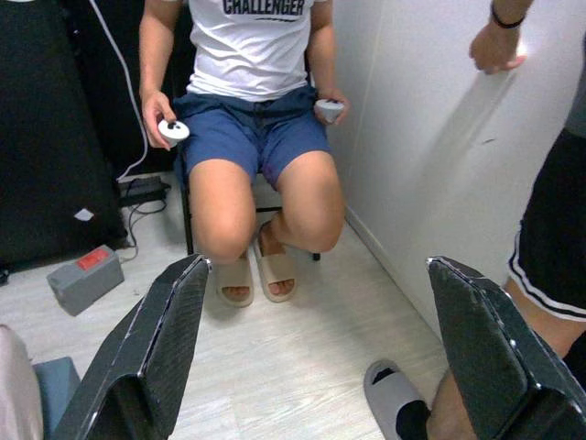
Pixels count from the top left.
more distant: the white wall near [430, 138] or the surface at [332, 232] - the white wall near [430, 138]
